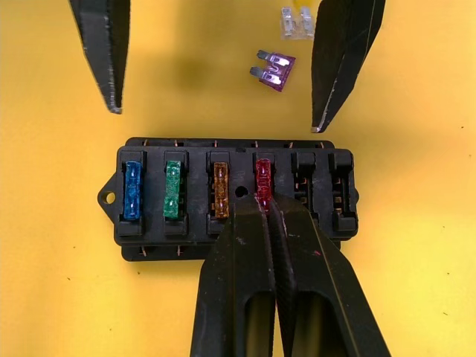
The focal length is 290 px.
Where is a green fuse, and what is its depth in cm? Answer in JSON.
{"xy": [172, 171], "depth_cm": 10.2}
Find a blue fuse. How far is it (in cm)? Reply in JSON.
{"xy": [132, 187], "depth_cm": 10.0}
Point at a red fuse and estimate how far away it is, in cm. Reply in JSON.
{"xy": [263, 163], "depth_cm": 10.6}
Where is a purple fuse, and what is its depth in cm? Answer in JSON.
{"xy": [273, 76], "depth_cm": 14.2}
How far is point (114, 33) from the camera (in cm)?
8.6
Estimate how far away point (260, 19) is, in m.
0.151
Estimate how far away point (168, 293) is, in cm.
12.4
